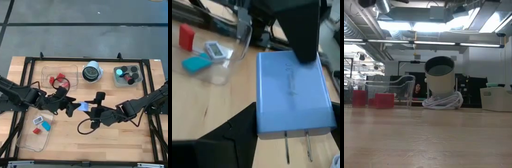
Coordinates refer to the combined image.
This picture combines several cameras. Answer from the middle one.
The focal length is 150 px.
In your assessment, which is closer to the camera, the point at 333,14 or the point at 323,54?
the point at 323,54

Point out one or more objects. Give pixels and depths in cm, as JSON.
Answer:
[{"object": "pale-blue charger", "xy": [291, 93], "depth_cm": 8.7}]

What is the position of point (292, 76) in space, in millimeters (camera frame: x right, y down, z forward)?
(23, -5, 92)

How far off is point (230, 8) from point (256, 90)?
62.2cm

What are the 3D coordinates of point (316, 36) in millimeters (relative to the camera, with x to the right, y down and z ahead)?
(38, -30, 91)

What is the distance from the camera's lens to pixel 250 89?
0.432 m

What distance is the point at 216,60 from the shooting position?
44.0 cm

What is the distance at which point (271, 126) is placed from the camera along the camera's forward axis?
0.082 metres

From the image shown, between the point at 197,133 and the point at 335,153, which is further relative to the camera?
the point at 335,153

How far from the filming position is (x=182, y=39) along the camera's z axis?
1.336 feet

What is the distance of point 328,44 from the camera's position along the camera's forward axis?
304.9 centimetres

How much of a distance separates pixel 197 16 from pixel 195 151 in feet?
1.758

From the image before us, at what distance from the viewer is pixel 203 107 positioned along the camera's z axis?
13.96 inches

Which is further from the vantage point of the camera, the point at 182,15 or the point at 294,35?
the point at 182,15

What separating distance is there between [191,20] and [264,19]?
218mm

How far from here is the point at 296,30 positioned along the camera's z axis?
9.4 cm

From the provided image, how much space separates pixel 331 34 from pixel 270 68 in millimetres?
4067

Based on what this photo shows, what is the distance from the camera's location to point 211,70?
42.3 centimetres
